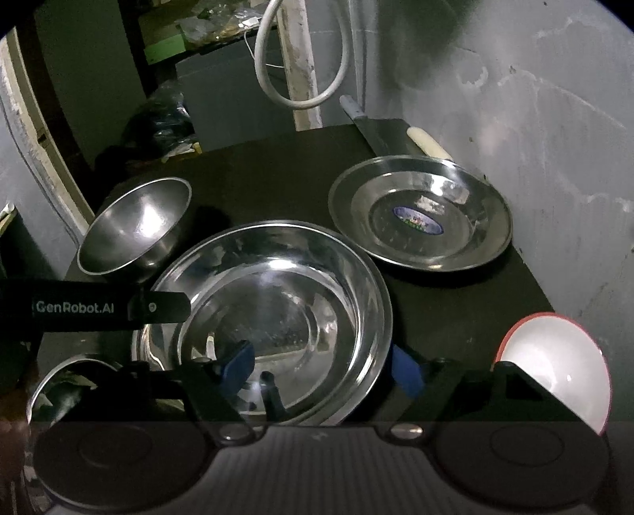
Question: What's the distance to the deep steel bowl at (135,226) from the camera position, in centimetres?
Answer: It's roughly 26.4 cm from the lens.

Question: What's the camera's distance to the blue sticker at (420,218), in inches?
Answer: Maybe 9.5 in.

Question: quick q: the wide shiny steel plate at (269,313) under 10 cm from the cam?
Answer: Nope

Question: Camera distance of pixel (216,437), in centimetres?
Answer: It's 5.0 cm away.

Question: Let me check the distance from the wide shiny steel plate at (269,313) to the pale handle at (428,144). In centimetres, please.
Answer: Around 25.4 cm, point to point.

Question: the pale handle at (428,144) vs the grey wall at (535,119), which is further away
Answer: The pale handle is further.

